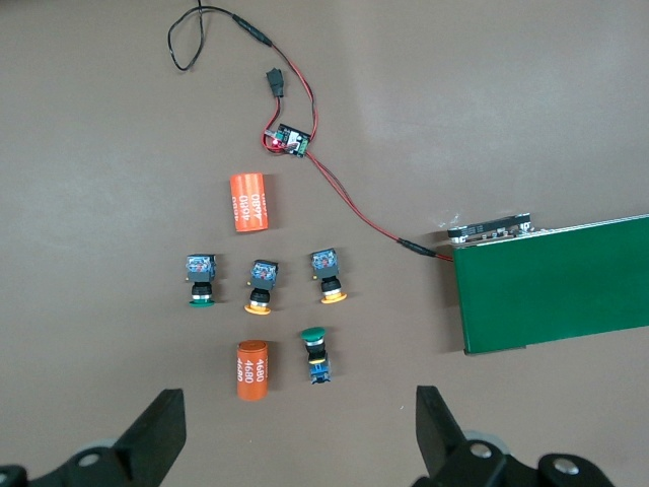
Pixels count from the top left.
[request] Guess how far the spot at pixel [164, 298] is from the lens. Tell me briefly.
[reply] The distance between the lens and the spot at pixel [164, 298] is 61.6 centimeters.
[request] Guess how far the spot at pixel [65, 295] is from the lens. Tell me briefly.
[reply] The distance between the lens and the spot at pixel [65, 295] is 61.7 centimeters.
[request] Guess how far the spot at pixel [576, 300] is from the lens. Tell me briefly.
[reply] The distance between the lens and the spot at pixel [576, 300] is 52.2 centimeters.
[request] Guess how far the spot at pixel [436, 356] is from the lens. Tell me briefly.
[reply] The distance between the lens and the spot at pixel [436, 356] is 61.3 centimeters.
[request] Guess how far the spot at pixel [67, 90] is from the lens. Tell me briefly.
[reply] The distance between the lens and the spot at pixel [67, 90] is 57.9 centimeters.
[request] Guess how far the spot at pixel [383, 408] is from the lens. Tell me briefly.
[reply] The distance between the lens and the spot at pixel [383, 408] is 62.6 centimeters.
